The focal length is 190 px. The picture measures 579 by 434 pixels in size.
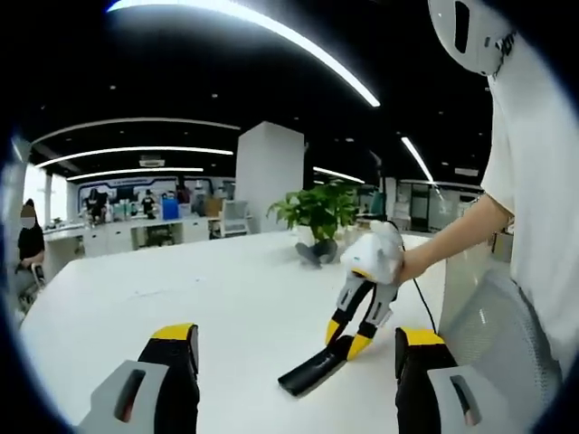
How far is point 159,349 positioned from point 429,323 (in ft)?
1.47

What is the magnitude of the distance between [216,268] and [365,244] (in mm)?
558

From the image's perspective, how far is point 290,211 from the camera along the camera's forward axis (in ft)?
2.54

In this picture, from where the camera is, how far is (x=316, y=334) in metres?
0.32

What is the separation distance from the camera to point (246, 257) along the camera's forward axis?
0.78 m

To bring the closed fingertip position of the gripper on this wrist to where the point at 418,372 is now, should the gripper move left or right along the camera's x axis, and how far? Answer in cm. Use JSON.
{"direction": "right", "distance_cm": 5.5}

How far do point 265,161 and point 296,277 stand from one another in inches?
103.59

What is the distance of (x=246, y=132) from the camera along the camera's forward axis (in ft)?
10.38

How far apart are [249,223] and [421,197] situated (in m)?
4.72

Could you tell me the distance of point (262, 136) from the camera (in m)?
2.78

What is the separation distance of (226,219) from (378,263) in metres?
2.62

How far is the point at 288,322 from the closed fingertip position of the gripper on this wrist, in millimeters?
262

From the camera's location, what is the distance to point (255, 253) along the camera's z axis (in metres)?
0.84

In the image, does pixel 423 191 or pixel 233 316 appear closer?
pixel 233 316

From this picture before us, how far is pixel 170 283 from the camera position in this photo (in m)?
0.47

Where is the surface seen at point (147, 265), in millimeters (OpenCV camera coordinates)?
(-602, 126, 574)

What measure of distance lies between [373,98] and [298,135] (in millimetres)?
1612

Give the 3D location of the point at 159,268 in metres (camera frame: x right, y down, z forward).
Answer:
(-0.519, 0.131, 0.561)

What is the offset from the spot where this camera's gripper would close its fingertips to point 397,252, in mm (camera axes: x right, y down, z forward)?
(128, -26, 97)

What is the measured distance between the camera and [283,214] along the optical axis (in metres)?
0.77

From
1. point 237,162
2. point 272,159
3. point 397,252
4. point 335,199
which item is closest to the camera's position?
point 397,252

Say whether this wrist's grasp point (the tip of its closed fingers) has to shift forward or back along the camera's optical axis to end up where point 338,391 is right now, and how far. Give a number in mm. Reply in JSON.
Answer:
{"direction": "forward", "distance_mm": 59}

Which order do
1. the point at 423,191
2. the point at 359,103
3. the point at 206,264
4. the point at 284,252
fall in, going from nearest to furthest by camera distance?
the point at 206,264 → the point at 284,252 → the point at 359,103 → the point at 423,191

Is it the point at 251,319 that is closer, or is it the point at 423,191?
the point at 251,319

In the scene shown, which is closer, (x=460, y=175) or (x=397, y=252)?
(x=397, y=252)

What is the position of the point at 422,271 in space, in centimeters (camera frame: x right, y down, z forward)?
(19.3, 6.0, 25.4)

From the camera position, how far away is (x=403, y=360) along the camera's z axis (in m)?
0.07
